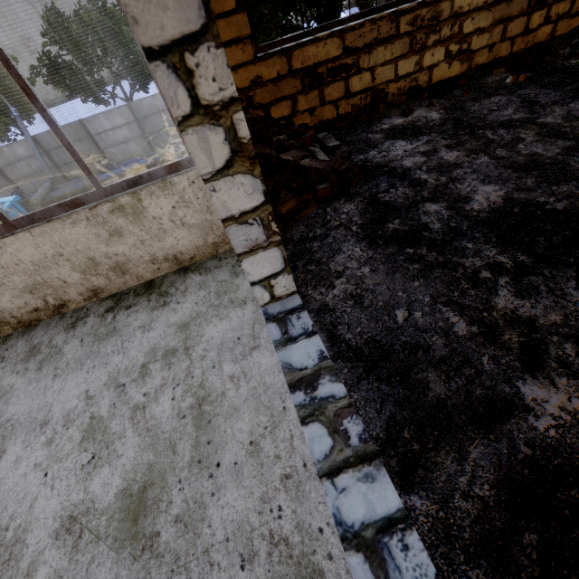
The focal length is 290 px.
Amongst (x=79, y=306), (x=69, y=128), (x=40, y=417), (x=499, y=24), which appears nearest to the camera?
(x=40, y=417)

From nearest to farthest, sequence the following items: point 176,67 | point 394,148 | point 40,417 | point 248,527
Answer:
point 176,67
point 248,527
point 40,417
point 394,148

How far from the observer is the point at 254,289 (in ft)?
6.74

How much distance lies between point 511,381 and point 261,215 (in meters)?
1.59

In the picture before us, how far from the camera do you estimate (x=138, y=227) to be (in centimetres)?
244

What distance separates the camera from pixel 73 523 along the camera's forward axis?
1.48 m

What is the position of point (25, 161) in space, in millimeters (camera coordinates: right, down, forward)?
(-16169, -7849, 17750)

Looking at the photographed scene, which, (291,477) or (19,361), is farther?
(19,361)

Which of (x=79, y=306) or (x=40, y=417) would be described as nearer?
(x=40, y=417)

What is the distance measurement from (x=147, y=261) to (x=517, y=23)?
259 inches

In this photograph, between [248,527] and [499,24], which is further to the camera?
[499,24]

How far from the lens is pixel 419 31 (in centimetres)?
423

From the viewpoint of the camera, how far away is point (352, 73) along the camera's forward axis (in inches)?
170

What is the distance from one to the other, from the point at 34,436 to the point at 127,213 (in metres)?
1.67

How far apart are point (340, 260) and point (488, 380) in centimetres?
127

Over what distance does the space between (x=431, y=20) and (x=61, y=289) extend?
5875mm

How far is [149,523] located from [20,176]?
24706 mm

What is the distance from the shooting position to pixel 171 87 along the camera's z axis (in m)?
1.20

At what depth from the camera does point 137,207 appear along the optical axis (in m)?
2.33

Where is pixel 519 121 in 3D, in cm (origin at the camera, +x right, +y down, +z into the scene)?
(260, -190, 327)

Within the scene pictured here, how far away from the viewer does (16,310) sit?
258 centimetres

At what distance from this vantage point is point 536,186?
2441mm

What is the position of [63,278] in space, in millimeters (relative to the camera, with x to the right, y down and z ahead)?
(-1964, -98, 2520)
